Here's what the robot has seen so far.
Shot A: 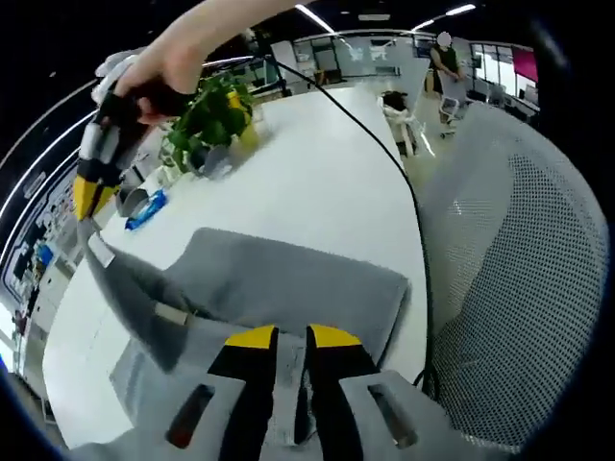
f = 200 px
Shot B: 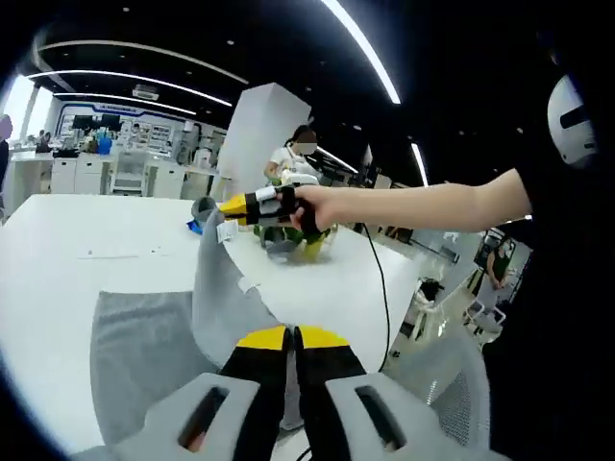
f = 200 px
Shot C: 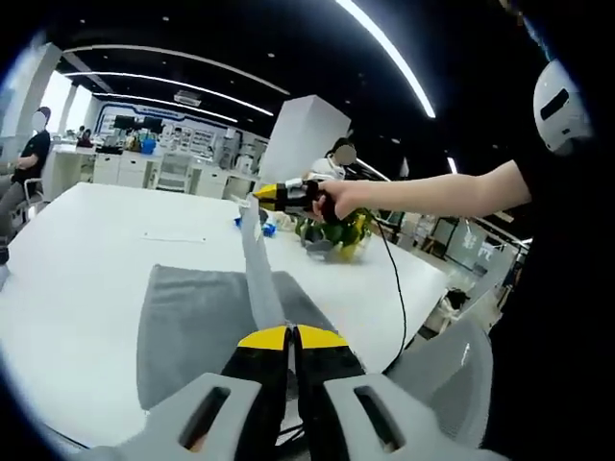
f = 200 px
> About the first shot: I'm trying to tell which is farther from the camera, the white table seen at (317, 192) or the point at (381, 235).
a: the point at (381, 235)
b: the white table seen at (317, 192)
b
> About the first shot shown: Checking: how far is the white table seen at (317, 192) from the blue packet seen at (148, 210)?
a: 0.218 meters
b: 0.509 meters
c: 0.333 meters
b
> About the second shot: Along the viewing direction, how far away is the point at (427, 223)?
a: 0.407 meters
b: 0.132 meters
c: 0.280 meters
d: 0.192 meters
c
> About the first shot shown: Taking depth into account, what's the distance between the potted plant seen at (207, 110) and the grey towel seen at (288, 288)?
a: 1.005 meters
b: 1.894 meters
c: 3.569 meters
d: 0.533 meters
d
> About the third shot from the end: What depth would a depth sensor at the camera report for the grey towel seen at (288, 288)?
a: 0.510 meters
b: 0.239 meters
b
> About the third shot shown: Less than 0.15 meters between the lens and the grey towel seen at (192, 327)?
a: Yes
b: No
b
